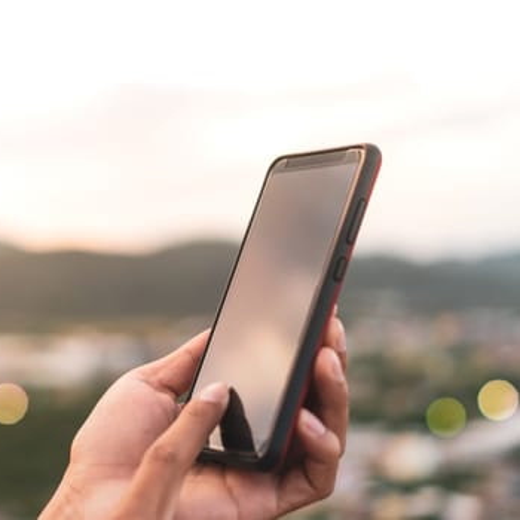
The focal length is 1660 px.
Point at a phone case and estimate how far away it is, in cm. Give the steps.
Pixel: (315, 317)
Endpoints: (256, 468), (363, 144)
Apparent span = sqrt((363 - 256)^2 + (468 - 144)^2) = 341 px
Real span: about 15.2 cm
Distance = focal length * real span / apparent span = 1660 * 15.2 / 341 = 74.0 cm
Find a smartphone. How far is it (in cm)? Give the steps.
Pixel: (283, 299)
Endpoints: (229, 462), (330, 150)
Apparent span = sqrt((330 - 229)^2 + (462 - 150)^2) = 328 px
Real span: about 15.1 cm
Distance = focal length * real span / apparent span = 1660 * 15.1 / 328 = 76.4 cm
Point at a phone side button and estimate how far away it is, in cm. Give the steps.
Pixel: (355, 222)
Endpoints: (349, 244), (363, 199)
Apparent span = sqrt((363 - 349)^2 + (244 - 199)^2) = 47 px
Real span: about 2.1 cm
Distance = focal length * real span / apparent span = 1660 * 2.1 / 47 = 74.2 cm
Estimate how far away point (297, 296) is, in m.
0.759
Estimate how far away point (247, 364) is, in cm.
77.7
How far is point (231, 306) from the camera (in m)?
0.820
